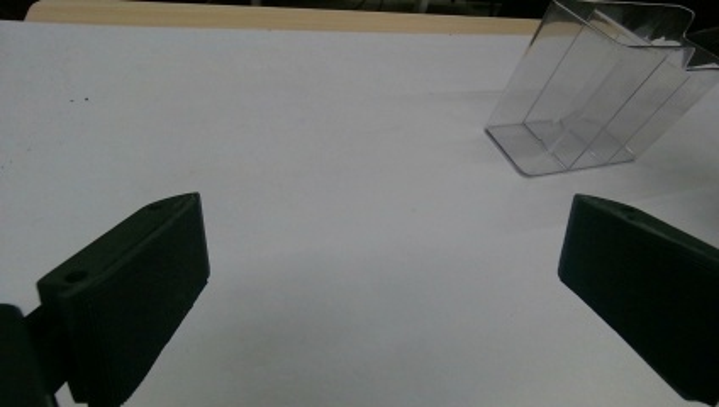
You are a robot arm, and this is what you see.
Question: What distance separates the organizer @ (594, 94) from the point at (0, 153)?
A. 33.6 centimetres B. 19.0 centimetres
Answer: A.

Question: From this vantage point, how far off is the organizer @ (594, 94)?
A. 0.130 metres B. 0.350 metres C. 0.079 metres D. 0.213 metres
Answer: D.

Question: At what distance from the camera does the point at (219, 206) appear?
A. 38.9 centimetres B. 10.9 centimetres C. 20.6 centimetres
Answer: C.

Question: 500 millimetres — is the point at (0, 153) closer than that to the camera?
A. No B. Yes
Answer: B.

